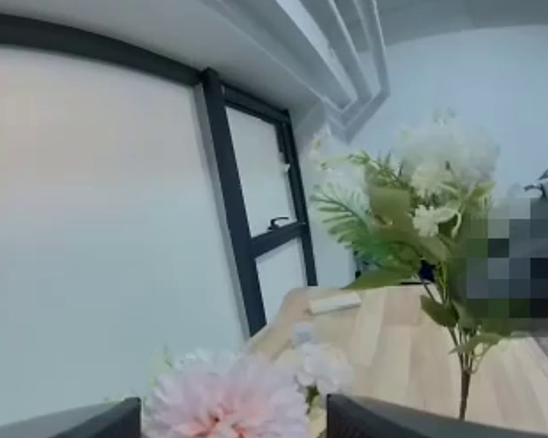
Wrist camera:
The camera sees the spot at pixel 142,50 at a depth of 88.4 centimeters.
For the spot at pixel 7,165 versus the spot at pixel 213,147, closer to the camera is the spot at pixel 7,165.
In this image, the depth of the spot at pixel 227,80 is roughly 134.3 centimeters.
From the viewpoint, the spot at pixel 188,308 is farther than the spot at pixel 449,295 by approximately 79.5 centimeters.
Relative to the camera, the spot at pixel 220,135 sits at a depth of 121.9 centimeters.
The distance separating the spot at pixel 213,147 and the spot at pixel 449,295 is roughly 118.7 centimeters.
